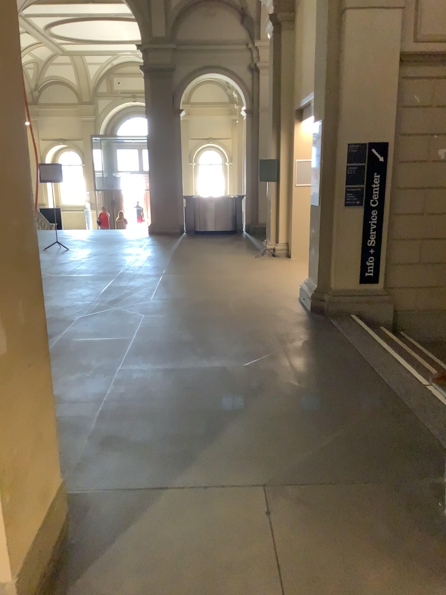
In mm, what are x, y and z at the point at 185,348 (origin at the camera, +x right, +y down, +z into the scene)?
(-324, 516, 4426)

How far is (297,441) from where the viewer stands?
2.87 m

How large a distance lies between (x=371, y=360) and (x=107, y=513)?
8.49ft

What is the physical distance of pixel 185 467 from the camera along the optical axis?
2.64 metres

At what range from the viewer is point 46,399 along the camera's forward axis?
2.00 m

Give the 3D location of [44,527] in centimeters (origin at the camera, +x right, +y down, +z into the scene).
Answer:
(-69, 92, 192)

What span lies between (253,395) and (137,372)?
3.29ft

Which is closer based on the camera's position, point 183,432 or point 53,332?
point 183,432

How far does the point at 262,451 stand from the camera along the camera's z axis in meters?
2.78

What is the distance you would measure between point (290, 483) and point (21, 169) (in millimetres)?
1901

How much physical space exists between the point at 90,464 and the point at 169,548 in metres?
0.79

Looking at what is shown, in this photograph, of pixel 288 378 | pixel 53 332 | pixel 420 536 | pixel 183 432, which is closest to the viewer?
pixel 420 536

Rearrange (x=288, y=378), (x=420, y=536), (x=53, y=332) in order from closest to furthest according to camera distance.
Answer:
(x=420, y=536) → (x=288, y=378) → (x=53, y=332)

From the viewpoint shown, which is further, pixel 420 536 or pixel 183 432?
pixel 183 432

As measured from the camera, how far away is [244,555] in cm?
202

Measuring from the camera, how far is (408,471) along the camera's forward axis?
258 centimetres

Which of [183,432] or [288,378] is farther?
[288,378]

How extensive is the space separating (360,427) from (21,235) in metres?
2.27

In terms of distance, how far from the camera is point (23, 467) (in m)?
1.72

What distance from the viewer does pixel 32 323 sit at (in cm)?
182

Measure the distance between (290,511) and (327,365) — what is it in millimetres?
1857

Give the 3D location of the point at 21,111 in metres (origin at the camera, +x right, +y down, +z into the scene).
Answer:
(-0.70, -0.62, 1.71)

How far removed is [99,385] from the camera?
3662 millimetres
